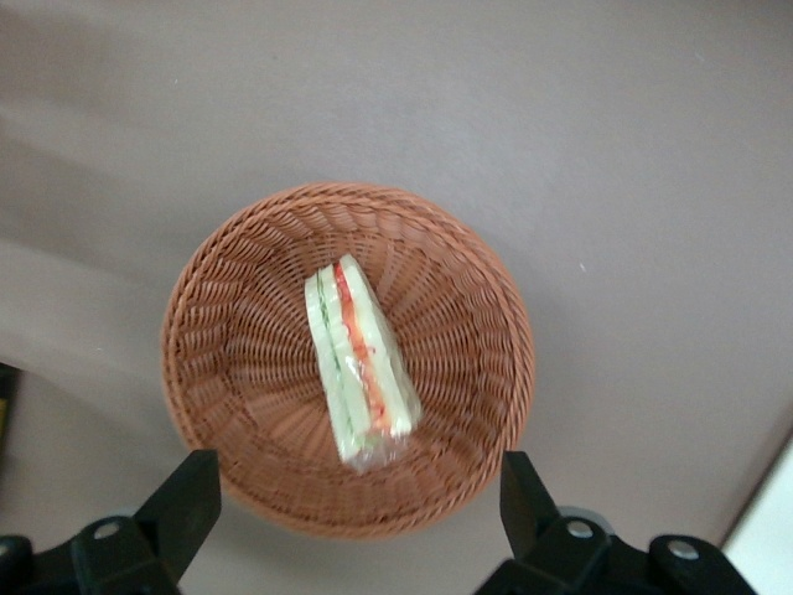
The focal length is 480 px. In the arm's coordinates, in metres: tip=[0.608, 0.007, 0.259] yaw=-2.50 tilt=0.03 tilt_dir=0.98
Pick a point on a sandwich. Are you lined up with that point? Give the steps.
Sandwich: pixel (357, 367)
Going straight down, the gripper lands at: (390, 326)
Offset right in the image ≈ -0.021 m
Offset up in the image ≈ -0.019 m
Image right, in the arm's axes = (cos(yaw), sin(yaw)) = (cos(-2.50), sin(-2.50)) = (-0.801, -0.598)
Image up, in the arm's axes = (-sin(yaw), cos(yaw)) = (0.598, -0.801)
Move = offset right × image right + offset up × image up = -0.021 × (-0.801, -0.598) + (-0.019) × (0.598, -0.801) = (0.005, 0.028) m
Target = tip + move = (0.608, 0.007) + (0.005, 0.028) = (0.613, 0.035) m
Length of the move = √(0.005² + 0.028²) = 0.028 m
Lined up (within 0.02 m)? 0.028 ≥ 0.02, so no
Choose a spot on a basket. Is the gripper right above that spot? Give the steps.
Basket: pixel (237, 409)
Going straight down, the gripper lands at: (390, 326)
Offset right in the image ≈ -0.140 m
Offset up in the image ≈ -0.087 m
Image right, in the arm's axes = (cos(yaw), sin(yaw)) = (cos(-2.50), sin(-2.50)) = (-0.801, -0.598)
Image up, in the arm's axes = (-sin(yaw), cos(yaw)) = (0.598, -0.801)
Move = offset right × image right + offset up × image up = -0.140 × (-0.801, -0.598) + (-0.087) × (0.598, -0.801) = (0.060, 0.153) m
Target = tip + move = (0.608, 0.007) + (0.060, 0.153) = (0.668, 0.160) m
Length of the move = √(0.060² + 0.153²) = 0.164 m
Lined up (within 0.02 m)? 0.164 ≥ 0.02, so no
